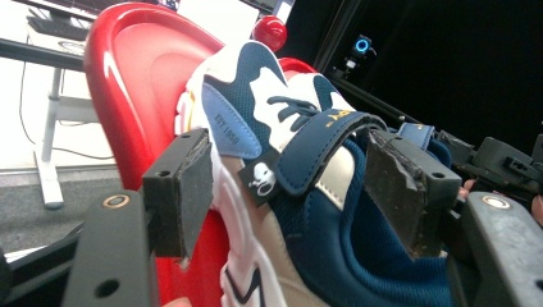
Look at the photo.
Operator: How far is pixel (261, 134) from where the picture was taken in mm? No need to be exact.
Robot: 152 millimetres
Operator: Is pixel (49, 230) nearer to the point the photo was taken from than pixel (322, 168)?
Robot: no
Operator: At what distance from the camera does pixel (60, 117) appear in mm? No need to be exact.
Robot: 1421 millimetres
